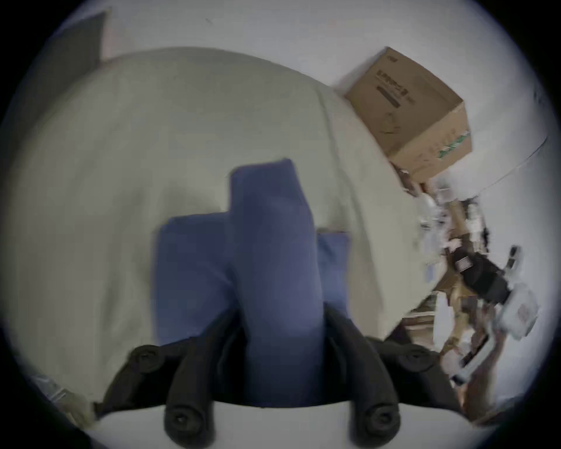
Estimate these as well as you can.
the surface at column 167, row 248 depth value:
14.6 cm.
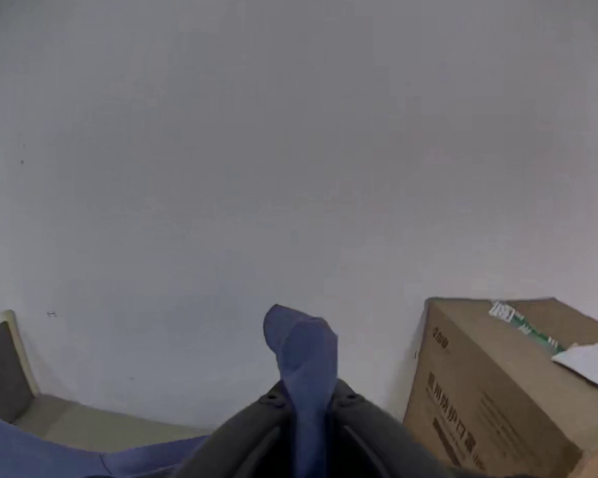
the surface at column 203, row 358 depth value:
79.1 cm.
